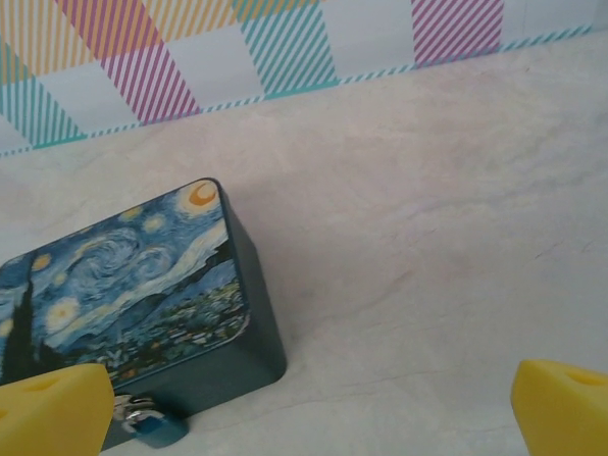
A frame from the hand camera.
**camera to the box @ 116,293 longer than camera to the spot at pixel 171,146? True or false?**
false

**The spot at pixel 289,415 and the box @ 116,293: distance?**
12.8 cm

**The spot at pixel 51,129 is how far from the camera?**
53.1 cm

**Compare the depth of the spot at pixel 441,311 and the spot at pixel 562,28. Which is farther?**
the spot at pixel 562,28

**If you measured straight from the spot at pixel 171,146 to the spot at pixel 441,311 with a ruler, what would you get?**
34.0 cm

